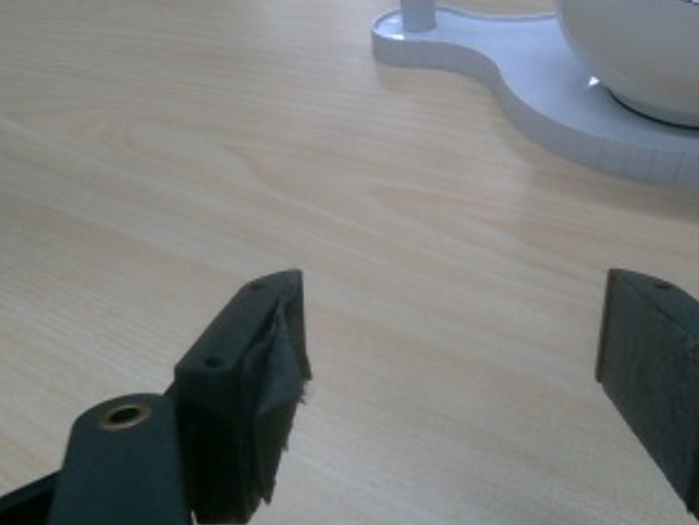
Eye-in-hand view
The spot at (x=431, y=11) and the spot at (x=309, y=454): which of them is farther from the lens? The spot at (x=431, y=11)
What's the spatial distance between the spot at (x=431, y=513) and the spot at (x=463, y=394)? 0.035 m
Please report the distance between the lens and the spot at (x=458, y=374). 0.159 m
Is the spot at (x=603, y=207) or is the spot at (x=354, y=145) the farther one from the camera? The spot at (x=354, y=145)
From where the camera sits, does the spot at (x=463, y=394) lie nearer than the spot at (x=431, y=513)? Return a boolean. False
